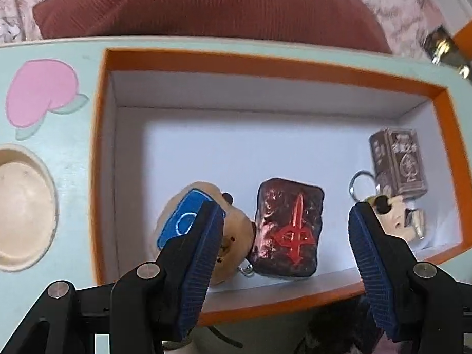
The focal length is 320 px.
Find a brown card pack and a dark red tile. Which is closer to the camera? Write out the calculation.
Brown card pack: at (399, 164), depth ≈ 23.3 cm
Dark red tile: at (288, 230), depth ≈ 17.5 cm
Compare the depths: 17.5 < 23.3
Answer: dark red tile
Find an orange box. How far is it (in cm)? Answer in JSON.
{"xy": [270, 71], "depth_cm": 18.5}
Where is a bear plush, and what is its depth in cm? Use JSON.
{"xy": [234, 223], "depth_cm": 16.4}
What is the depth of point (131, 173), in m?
0.174
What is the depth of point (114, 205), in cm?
16.2
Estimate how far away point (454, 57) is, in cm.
59.9
